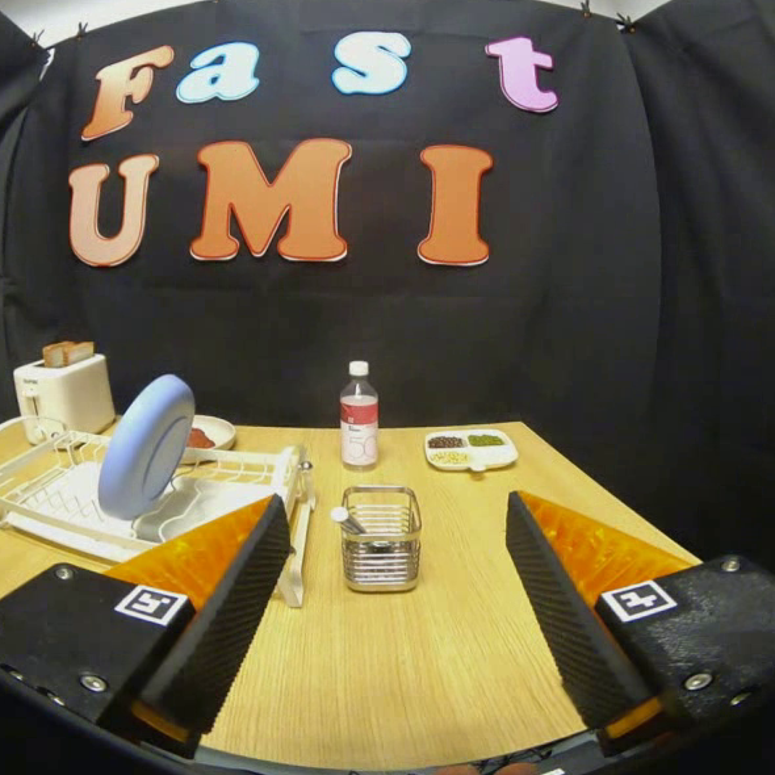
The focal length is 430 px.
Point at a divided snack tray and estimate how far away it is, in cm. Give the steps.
Location: (470, 448)
Edges: (424, 450), (515, 450)
Apparent span = 515 - 424 = 91 px
Real span ≈ 15.1 cm
Depth = focal length · real span / apparent span = 430 · 15.1 / 91 = 71.4 cm
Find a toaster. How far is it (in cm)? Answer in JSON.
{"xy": [63, 390], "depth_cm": 56.6}
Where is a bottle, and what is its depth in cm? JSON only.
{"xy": [357, 415], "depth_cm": 62.3}
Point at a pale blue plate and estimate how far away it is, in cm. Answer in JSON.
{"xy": [146, 445], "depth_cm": 34.0}
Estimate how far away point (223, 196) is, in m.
0.855
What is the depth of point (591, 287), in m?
0.881
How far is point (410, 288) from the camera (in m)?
0.892
